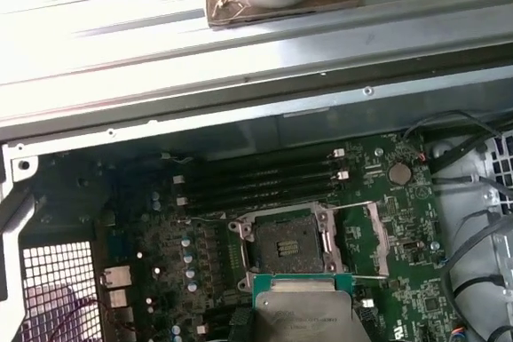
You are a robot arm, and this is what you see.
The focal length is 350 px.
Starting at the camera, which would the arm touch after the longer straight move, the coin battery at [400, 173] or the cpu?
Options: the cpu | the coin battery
the coin battery
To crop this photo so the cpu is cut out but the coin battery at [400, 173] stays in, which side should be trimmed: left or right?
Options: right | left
left
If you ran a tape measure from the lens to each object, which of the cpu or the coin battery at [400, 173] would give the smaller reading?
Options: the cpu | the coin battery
the cpu
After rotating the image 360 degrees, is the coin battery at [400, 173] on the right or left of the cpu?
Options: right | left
right
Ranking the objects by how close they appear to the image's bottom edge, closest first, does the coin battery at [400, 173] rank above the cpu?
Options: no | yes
no
